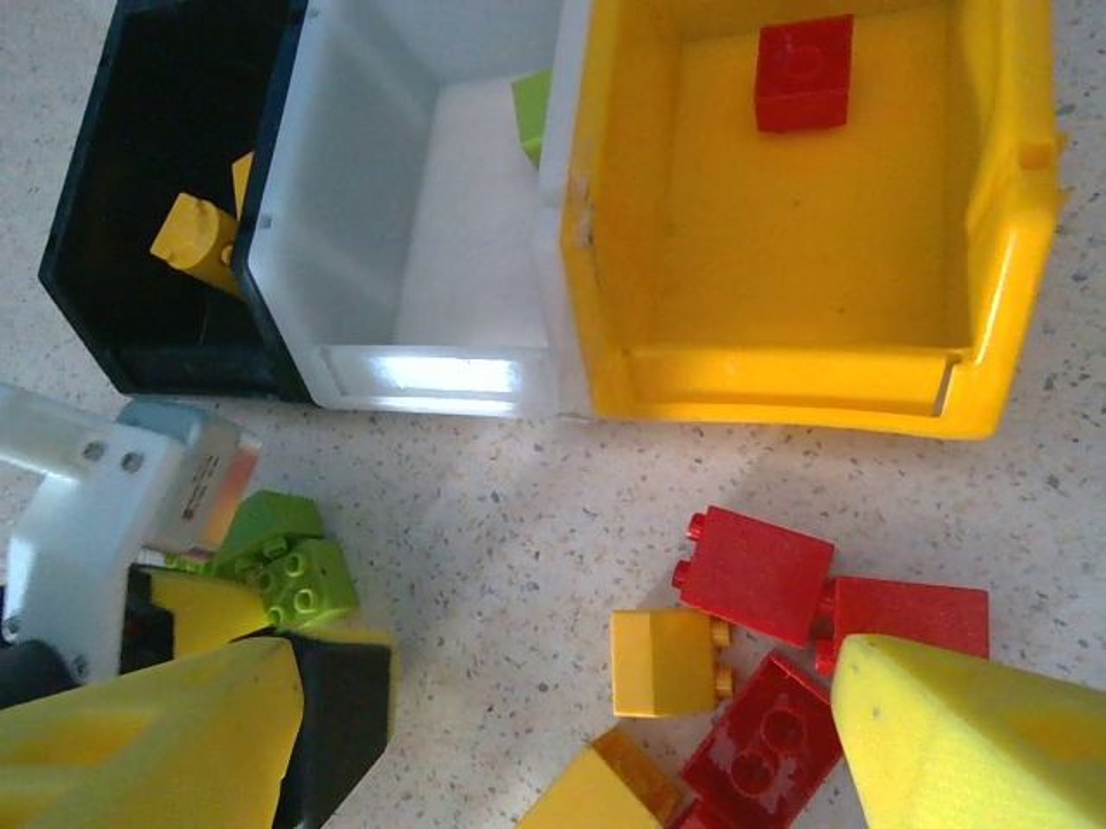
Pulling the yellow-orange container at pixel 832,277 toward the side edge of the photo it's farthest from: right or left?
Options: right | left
left
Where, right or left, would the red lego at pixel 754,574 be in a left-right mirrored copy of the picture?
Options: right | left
left
